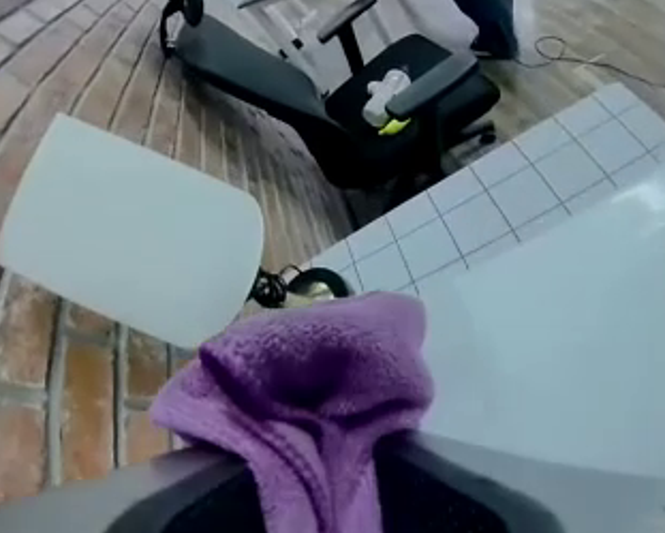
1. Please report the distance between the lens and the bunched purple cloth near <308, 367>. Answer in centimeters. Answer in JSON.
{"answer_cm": 9.4}
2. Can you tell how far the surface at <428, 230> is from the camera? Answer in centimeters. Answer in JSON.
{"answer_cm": 41.6}
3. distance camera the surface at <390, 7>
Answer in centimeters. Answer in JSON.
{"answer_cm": 190.7}
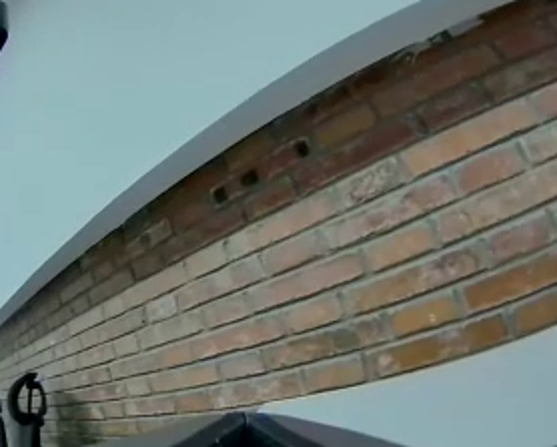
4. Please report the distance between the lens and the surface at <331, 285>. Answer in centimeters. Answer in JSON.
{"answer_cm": 52.3}
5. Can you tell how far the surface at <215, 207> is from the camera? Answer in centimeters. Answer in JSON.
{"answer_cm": 63.5}
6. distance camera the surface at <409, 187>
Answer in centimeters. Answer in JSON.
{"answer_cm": 48.8}
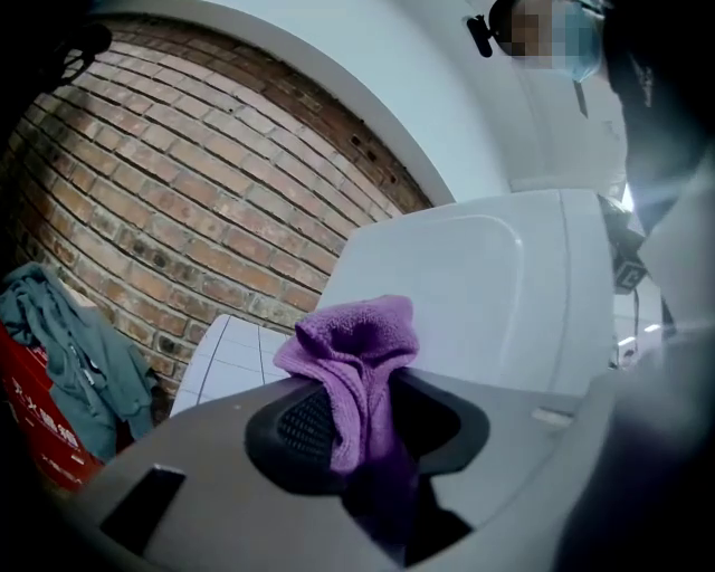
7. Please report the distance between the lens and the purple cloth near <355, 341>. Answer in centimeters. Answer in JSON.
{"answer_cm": 8.6}
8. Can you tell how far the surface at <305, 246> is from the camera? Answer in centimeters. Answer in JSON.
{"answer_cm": 42.6}
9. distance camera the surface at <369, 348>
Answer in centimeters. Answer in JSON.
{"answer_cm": 8.6}
